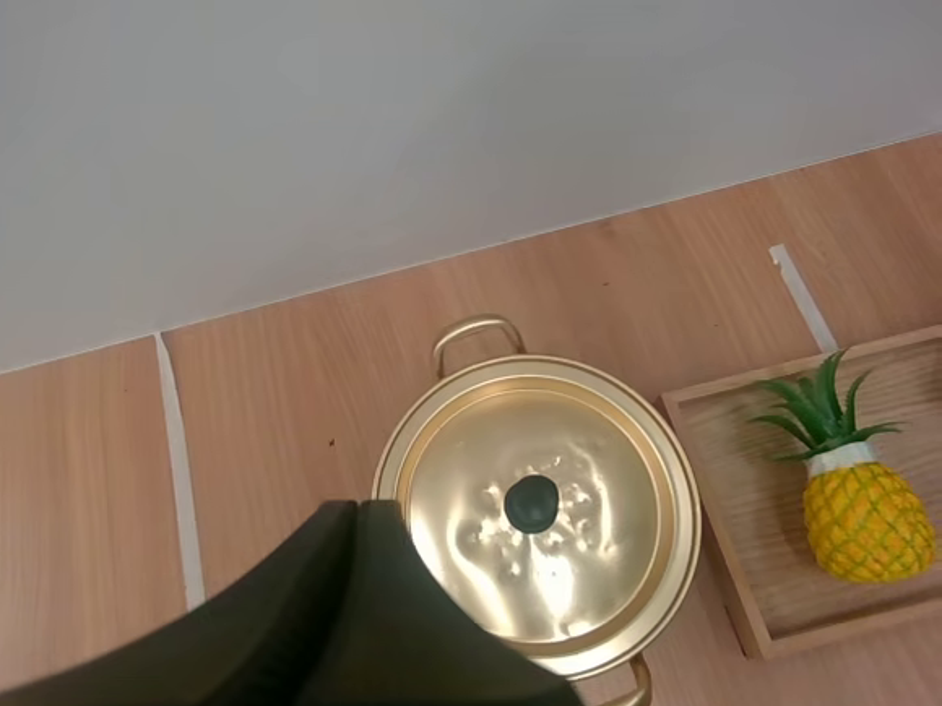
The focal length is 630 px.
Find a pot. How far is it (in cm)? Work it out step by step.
Position in the image: (544, 512)
Opposite edges: (426, 394), (674, 611)
Span in the image = √((674 − 426)² + (611 − 394)²) = 330 px
True span ≈ 17.0 cm
Distance = focal length × true span ÷ span in the image = 630 × 17.0 ÷ 330 = 32.5 cm
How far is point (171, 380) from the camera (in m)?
0.455
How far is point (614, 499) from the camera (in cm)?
33.1
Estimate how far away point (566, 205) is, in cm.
45.1
